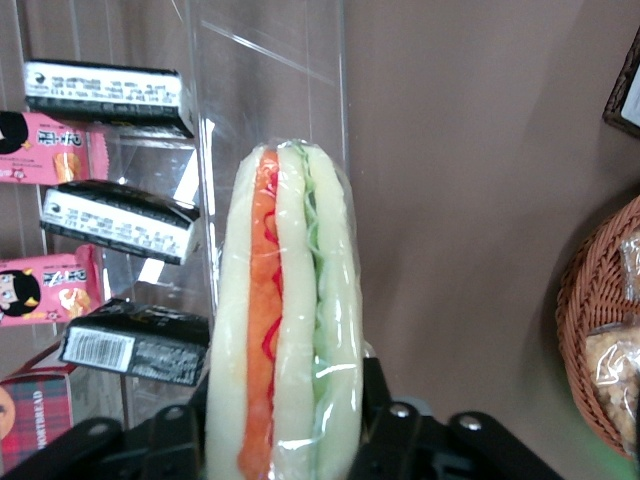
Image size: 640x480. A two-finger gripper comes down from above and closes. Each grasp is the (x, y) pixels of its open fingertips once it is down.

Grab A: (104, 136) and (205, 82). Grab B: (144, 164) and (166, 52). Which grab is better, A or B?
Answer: B

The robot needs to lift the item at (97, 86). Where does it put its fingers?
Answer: [[127, 150], [129, 60]]

